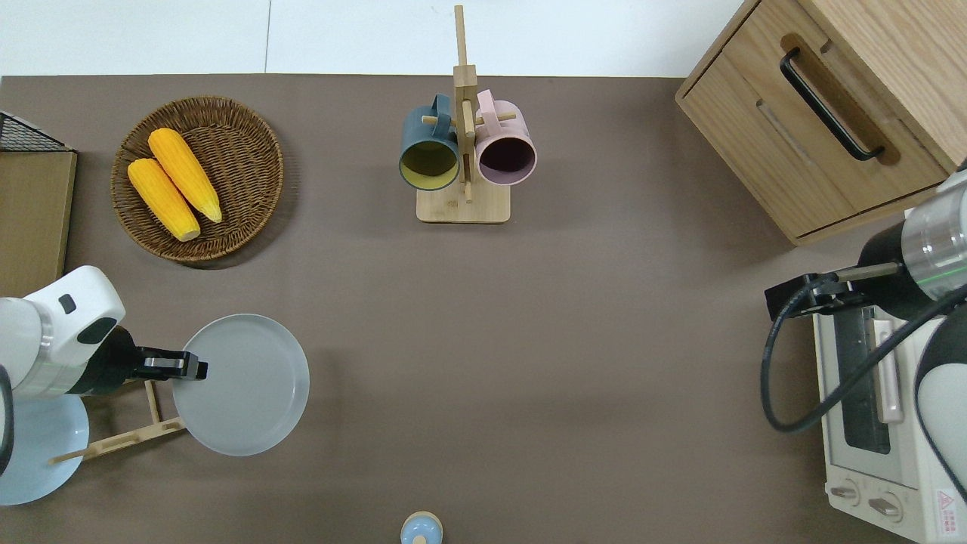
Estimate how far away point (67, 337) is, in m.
0.459
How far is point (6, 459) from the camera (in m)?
0.396
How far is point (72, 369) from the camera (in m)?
0.475
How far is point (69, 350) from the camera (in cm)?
46.2
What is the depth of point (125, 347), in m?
0.532
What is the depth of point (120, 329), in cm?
54.2
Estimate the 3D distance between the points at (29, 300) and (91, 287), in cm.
4.8
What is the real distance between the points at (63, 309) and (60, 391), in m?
0.076
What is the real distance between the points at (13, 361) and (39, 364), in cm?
1.9
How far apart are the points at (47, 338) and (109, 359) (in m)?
0.069
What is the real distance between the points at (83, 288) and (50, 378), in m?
0.082
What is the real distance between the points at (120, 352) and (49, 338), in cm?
7.7
